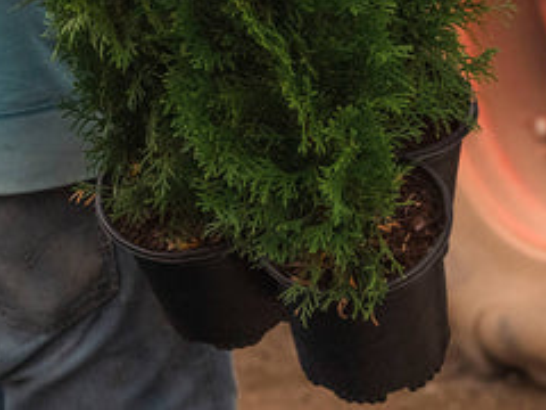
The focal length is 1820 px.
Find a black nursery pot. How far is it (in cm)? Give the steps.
Position in the image: (387, 335)
Edge pixels: (321, 386), (449, 233)
Size in the image = √((449 − 321)² + (386 − 233)²) = 199 px
True size ≈ 17.9 cm
Distance = focal length × true size ÷ size in the image = 1820 × 17.9 ÷ 199 = 163.7 cm
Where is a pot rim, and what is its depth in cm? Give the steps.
Position in the image: (428, 256)
Edge pixels: (280, 283), (451, 222)
Size in the image = √((451 − 280)² + (283 − 222)²) = 182 px
True size ≈ 16.0 cm
Distance = focal length × true size ÷ size in the image = 1820 × 16.0 ÷ 182 = 160.0 cm
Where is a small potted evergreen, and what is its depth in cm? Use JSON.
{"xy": [112, 10], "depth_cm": 151.6}
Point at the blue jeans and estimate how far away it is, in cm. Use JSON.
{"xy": [7, 301], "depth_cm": 178.3}
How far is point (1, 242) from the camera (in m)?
1.771
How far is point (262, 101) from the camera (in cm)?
149.6
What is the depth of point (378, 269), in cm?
155.8
